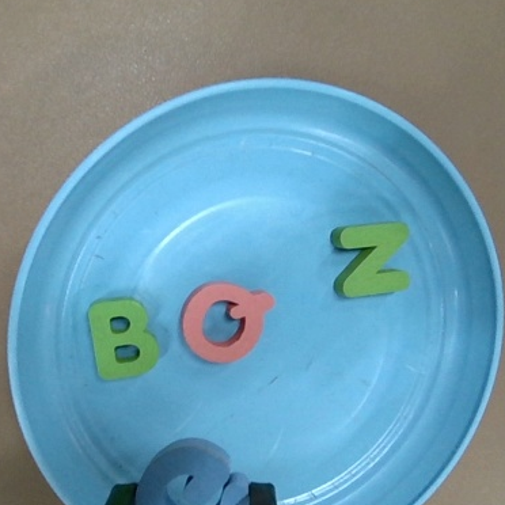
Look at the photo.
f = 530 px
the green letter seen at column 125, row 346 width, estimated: 0.02 meters.
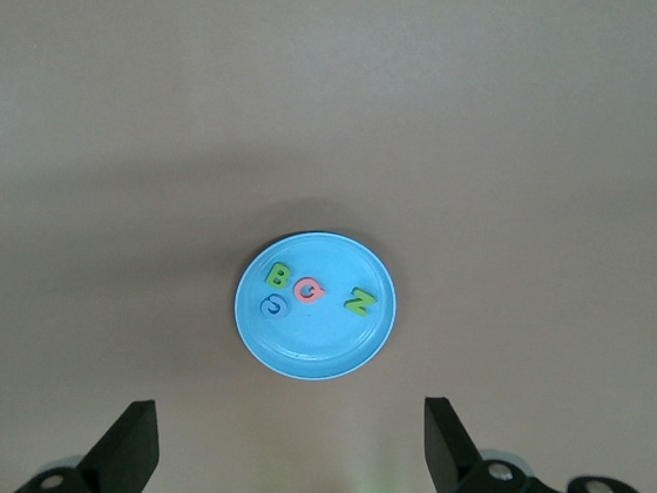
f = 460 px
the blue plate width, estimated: 0.20 meters.
